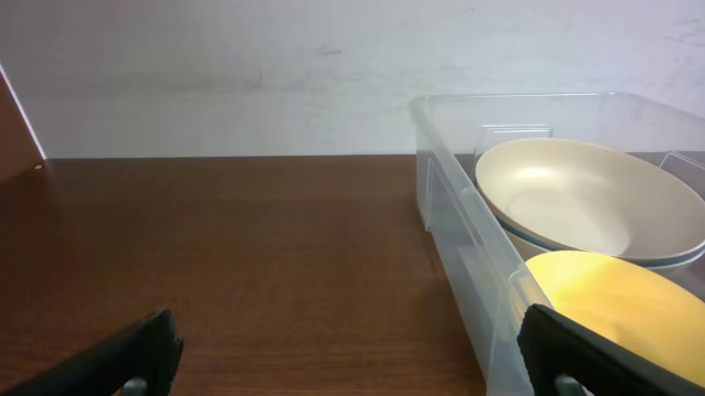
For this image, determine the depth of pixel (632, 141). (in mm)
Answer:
~430 mm.
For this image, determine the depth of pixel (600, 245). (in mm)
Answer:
~362 mm.
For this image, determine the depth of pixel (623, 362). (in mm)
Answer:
~63 mm.
